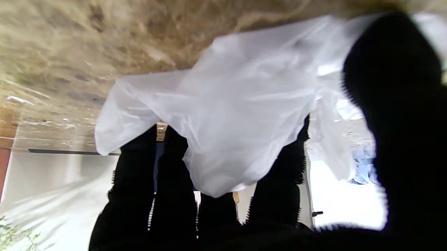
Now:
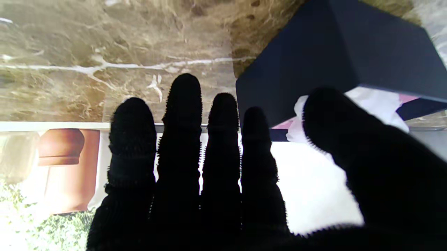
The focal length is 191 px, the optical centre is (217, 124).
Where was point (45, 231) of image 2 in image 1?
out of view
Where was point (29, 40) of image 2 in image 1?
out of view
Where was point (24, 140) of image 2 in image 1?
out of view
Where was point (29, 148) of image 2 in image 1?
out of view
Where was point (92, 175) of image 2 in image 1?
out of view
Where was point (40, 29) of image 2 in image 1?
out of view
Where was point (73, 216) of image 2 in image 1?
out of view
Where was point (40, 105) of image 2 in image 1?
out of view
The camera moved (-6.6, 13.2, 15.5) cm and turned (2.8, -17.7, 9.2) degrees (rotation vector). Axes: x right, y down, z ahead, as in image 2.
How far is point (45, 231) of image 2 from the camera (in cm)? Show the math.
In image 1: out of view, so can't triangulate
Depth by eye ≈ 33.3 cm
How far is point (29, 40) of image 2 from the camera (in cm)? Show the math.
In image 1: out of view, so can't triangulate
Depth by eye ≈ 15.2 cm
